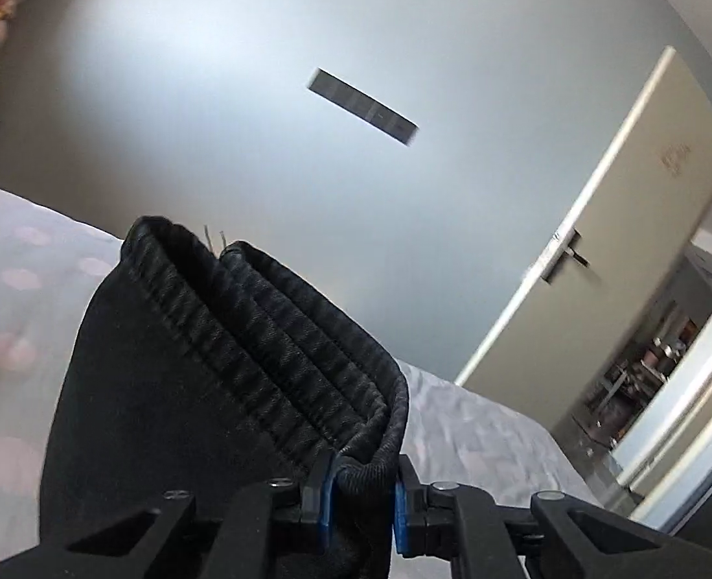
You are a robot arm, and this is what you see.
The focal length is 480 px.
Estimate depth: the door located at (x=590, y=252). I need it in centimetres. 195.3 centimetres
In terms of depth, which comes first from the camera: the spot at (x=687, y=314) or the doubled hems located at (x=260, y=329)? the doubled hems located at (x=260, y=329)
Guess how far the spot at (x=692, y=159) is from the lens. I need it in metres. 1.852 metres
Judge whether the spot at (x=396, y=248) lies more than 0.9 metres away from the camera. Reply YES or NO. YES
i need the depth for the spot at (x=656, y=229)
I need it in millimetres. 1976 millimetres
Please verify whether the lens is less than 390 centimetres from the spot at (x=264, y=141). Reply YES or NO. YES
